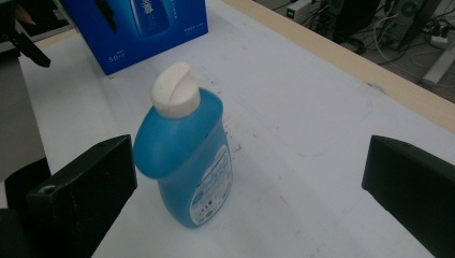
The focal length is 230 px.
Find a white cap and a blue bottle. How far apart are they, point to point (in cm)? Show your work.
White cap: at (176, 98), depth ≈ 16.5 cm
Blue bottle: at (182, 155), depth ≈ 17.3 cm
Offset in the image plane ≈ 4.1 cm
Depth offset = 17.3 - 16.5 = 0.8 cm
Straight-line distance = √(offset in the image plane² + depth offset²) = √(4.1² + 0.8²) = 4.2 cm
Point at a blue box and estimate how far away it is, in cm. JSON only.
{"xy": [131, 29], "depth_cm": 44.0}
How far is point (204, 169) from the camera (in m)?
0.207
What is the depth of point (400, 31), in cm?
143.0
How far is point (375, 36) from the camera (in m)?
1.567
